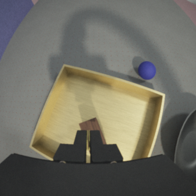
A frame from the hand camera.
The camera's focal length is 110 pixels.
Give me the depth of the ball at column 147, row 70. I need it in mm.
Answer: 196mm from the camera.
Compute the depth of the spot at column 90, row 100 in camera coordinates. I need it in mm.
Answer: Looks like 219mm.
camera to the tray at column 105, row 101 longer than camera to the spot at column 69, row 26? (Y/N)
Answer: N
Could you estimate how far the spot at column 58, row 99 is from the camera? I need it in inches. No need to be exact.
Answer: About 9in.
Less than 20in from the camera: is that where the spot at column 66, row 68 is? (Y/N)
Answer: Y
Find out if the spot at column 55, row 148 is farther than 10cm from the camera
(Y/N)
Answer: Y
